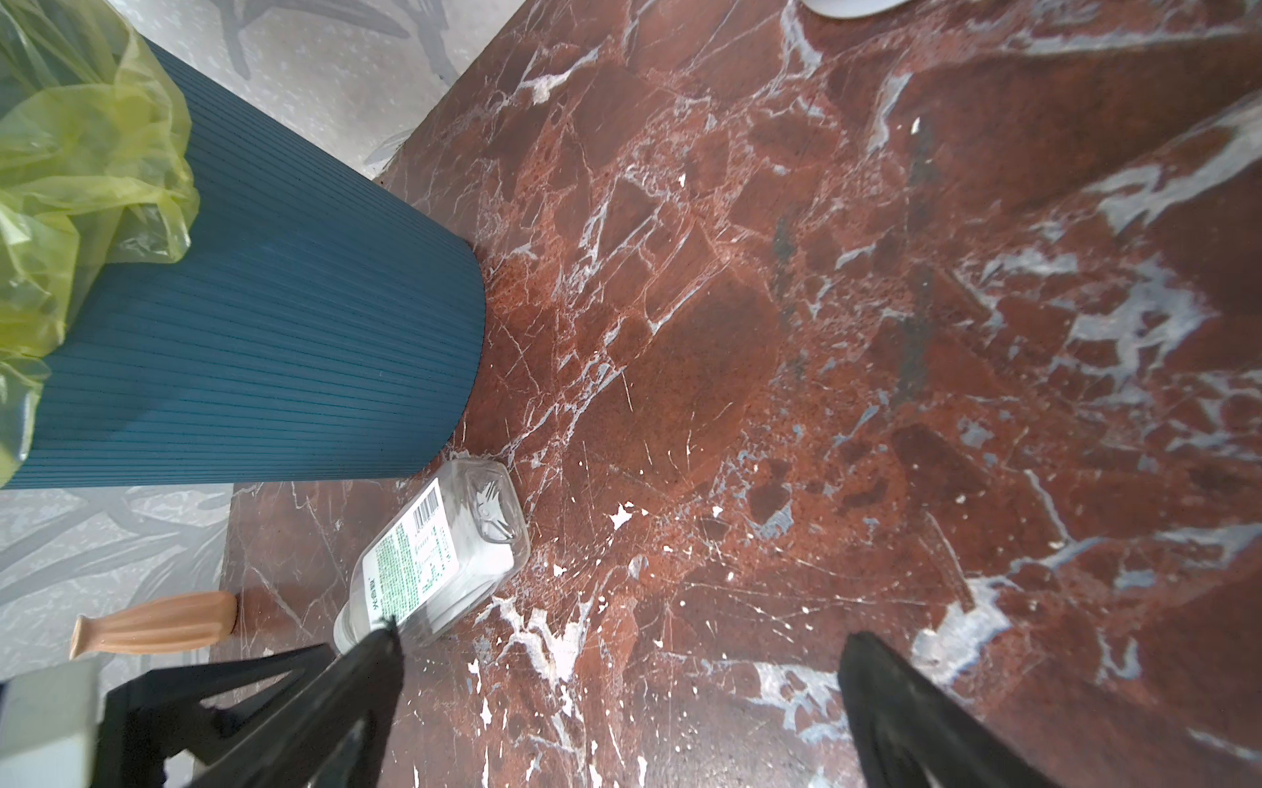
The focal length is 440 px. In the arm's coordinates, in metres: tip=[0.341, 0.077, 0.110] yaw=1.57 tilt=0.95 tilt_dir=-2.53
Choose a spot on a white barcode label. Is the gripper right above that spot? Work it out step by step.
White barcode label: pixel (409, 562)
Spot straight below the gripper: (776, 593)
Error right in the image ≈ -0.193 m
Error up in the image ≈ 0.006 m
Image right, in the arm's axes = (cos(yaw), sin(yaw)) = (cos(1.57), sin(1.57)) = (0.001, 1.000)
Image up, in the arm's axes = (-sin(yaw), cos(yaw)) = (-1.000, 0.001)
Move = error right × image right + error up × image up = -0.193 × (0.001, 1.000) + 0.006 × (-1.000, 0.001) = (-0.006, -0.193) m
Goal = tip + move = (0.341, 0.077) + (-0.006, -0.193) = (0.335, -0.116) m
Length of the move = √((-0.006)² + (-0.193)²) = 0.193 m
Lined up (within 0.02 m)? 0.193 ≥ 0.02, so no
